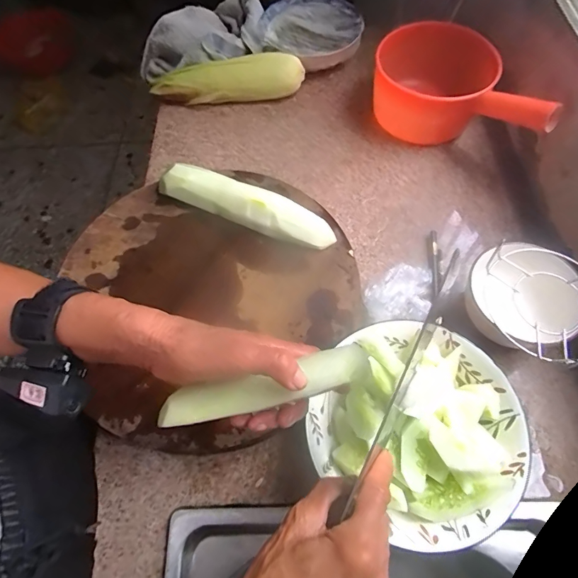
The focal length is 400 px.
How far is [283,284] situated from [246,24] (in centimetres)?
47.9

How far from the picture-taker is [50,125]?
183.9cm

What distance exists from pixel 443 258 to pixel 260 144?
13.05 inches

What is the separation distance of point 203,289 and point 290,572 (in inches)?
12.58

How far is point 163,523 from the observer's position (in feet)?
1.308

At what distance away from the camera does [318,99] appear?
672 millimetres

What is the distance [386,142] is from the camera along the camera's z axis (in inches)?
24.75

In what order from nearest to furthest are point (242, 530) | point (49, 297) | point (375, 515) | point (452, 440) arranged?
point (375, 515)
point (49, 297)
point (452, 440)
point (242, 530)

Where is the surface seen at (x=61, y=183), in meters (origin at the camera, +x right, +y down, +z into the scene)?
(-0.963, -0.448, 1.680)

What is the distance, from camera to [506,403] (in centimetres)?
38.8

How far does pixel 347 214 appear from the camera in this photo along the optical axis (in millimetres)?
566

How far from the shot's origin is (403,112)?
1.869 feet

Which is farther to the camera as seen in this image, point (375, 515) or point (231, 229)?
point (231, 229)

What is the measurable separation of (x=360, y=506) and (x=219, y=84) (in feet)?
2.066

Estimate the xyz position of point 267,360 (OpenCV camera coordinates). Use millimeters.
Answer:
(-14, 47, 263)

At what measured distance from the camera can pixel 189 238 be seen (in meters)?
0.519

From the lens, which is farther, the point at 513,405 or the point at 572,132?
the point at 572,132

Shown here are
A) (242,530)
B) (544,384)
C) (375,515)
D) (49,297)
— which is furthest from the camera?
(544,384)

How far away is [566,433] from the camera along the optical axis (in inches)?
16.86

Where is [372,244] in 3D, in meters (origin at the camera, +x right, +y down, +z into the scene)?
(0.115, -0.061, 0.546)

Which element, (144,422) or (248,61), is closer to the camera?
(144,422)

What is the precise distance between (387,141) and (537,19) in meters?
0.243

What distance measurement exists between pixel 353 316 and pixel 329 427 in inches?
4.96
